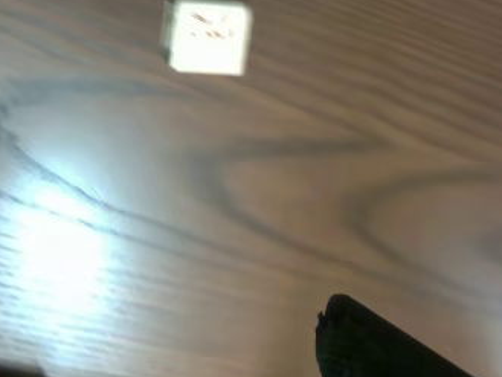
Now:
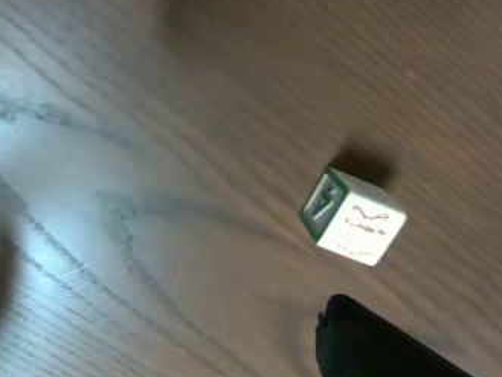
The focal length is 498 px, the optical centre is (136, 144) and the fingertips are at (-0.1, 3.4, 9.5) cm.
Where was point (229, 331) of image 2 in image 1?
[151, 202]
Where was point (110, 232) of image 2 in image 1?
out of view
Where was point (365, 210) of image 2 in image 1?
[204, 16]
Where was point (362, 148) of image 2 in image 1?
out of view
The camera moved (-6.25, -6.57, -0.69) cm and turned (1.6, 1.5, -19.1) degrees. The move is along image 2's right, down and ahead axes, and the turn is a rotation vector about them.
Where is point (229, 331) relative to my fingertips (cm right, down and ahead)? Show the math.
Match in image 1: (151, 202)
Lens distortion: small
With the camera's turn undone = (151, 202) rotated by (-1.6, -1.5, 19.1) degrees = (116, 215)
Parallax in y = 215 − 331 = -116 px
Pixels from centre = 215 − 144 = 71 px
Depth = (focal length × move down − pixels from centre × move ahead) / parallax = (498 × (-6.57) − 71 × (-0.69)) / (-116) = (-3271.86 − (-48.99)) / (-116) = -3222.87 / (-116) = 27.8 cm
Right of the camera = (x − centre x) × depth / focal length = (229 − 136) × 27.8 / 498 = 5.2 cm
Down from the camera = (y − centre y) × depth / focal length = (331 − 144) × 27.8 / 498 = 10.4 cm
From the fingertips = (right, down, depth) − fingertips = (5.2, 10.4, 27.8) − (-0.1, 3.4, 9.5) = (5.3, 7.0, 18.3) cm
If I closed now, would that point be between the fingertips? no
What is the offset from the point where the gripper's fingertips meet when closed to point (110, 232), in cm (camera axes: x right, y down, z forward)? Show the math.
Match in image 1: out of view, so can't triangulate
Depth ≈ 25.3 cm
Right of the camera = (x − centre x) × depth / focal length = (110 − 136) × 25.3 / 498 = -1.3 cm
Down from the camera = (y − centre y) × depth / focal length = (232 − 144) × 25.3 / 498 = 4.5 cm
From the fingertips = (right, down, depth) − fingertips = (-1.3, 4.5, 25.3) − (-0.1, 3.4, 9.5) = (-1.2, 1.1, 15.8) cm
If I closed now, would that point be between the fingertips? no
